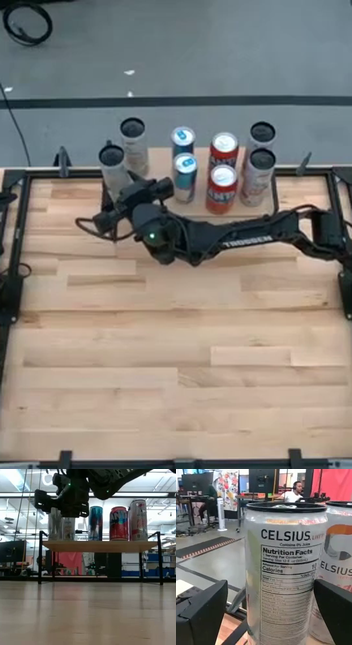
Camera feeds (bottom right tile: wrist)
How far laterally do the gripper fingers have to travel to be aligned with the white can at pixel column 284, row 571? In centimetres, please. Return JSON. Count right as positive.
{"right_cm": 0.6}
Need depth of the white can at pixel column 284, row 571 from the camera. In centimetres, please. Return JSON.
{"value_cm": 9.5}
